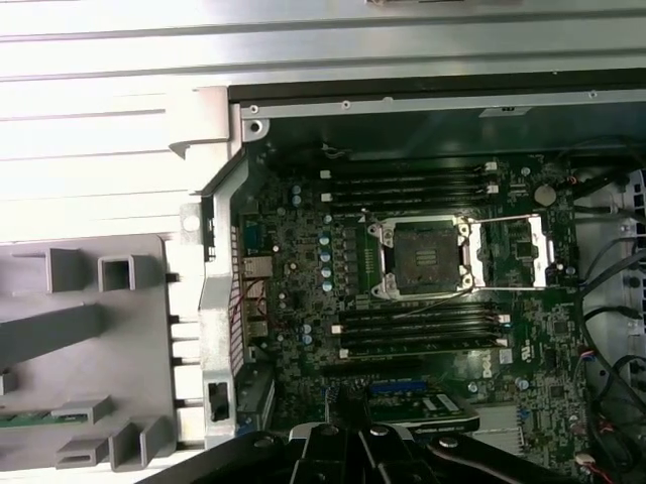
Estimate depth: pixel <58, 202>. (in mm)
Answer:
379 mm.
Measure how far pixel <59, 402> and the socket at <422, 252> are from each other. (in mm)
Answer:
364 mm.
